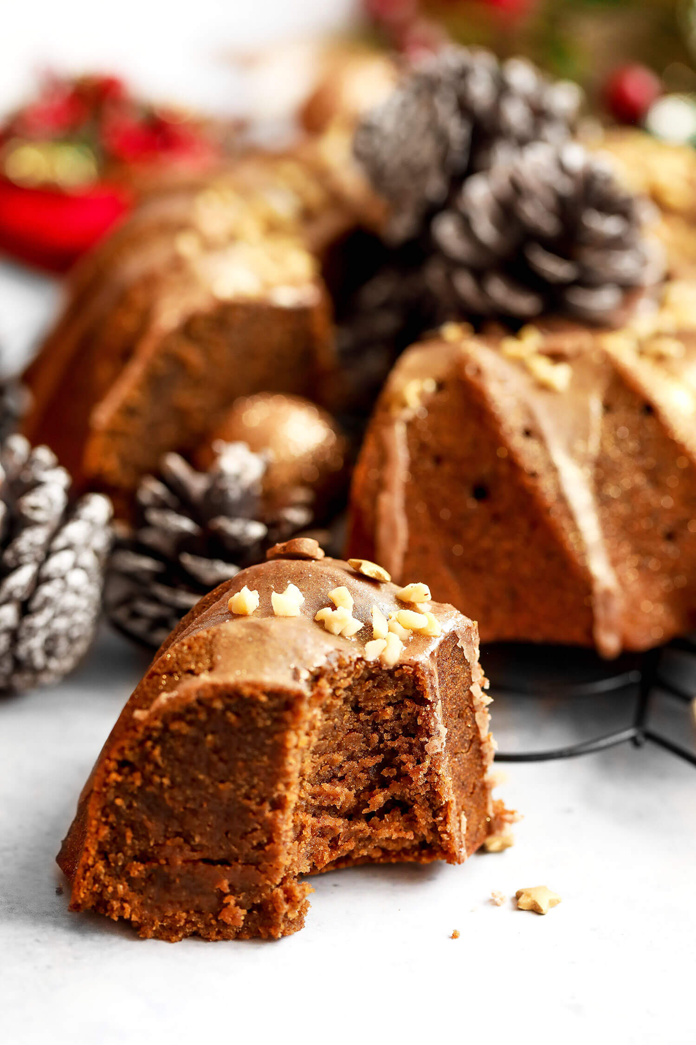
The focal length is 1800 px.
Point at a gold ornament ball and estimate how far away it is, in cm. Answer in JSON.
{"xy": [286, 446], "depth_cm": 49.5}
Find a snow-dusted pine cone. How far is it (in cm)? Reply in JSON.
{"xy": [539, 238], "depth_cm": 50.6}
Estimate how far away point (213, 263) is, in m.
0.526
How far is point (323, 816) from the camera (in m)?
0.393
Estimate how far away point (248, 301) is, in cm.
51.6
